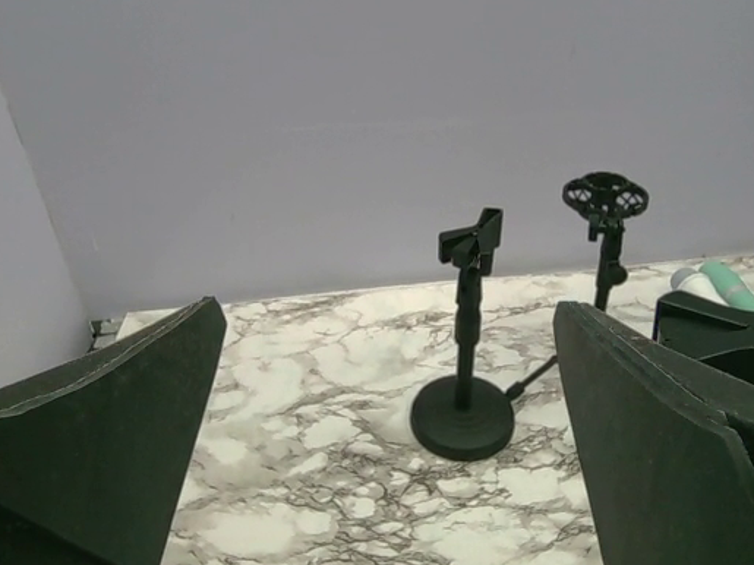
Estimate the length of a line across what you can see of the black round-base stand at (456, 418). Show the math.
Physical span ≈ 10.8 cm
Edges: (410, 418), (514, 418)
Apparent span = 514 - 410 = 104 px
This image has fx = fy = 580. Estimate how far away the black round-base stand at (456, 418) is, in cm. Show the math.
Depth = focal length · physical span / apparent span = 580 · 10.8 / 104 = 60.2 cm
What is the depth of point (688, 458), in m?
0.081
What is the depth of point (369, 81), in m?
0.687
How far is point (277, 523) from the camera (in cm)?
50.5
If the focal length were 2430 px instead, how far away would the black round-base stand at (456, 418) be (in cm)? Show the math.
Depth = focal length · physical span / apparent span = 2430 · 10.8 / 104 = 252.3 cm
